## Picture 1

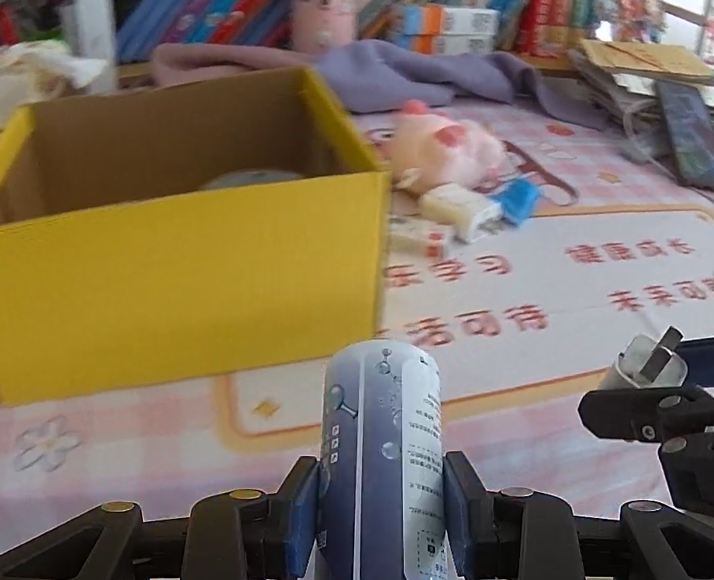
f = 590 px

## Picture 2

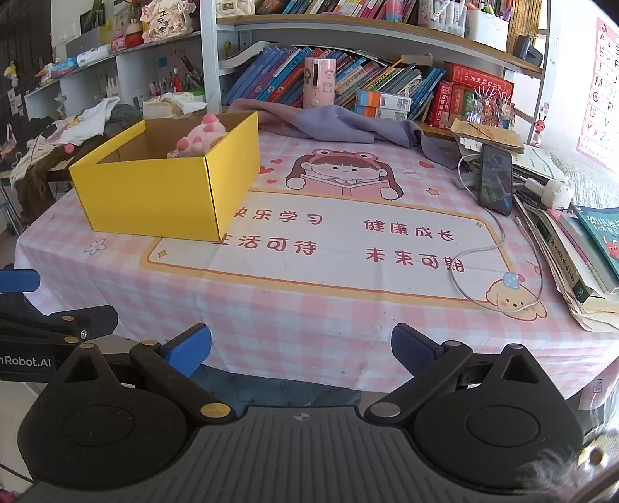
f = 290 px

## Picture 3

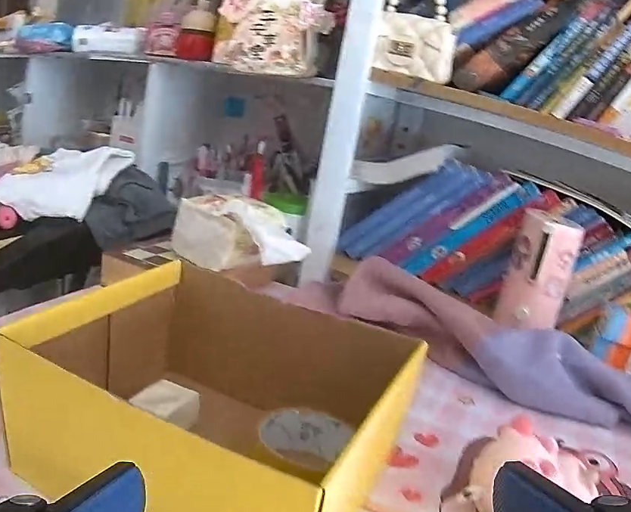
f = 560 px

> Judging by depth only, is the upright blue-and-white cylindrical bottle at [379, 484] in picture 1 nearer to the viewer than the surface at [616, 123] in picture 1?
yes
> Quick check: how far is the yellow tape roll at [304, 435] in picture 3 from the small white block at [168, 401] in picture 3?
11.5cm
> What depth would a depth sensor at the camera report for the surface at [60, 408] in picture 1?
30.4cm
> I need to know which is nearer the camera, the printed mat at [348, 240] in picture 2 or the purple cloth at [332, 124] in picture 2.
the printed mat
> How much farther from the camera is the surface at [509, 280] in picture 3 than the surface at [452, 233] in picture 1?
24.0cm
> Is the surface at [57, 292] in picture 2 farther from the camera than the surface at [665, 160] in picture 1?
no
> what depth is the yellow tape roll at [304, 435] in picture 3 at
41.5cm
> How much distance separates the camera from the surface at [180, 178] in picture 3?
107.7cm
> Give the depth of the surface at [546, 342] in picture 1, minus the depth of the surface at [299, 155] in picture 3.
-69.8cm
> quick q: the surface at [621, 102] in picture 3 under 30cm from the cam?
no
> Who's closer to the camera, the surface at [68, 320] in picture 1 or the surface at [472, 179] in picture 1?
the surface at [68, 320] in picture 1
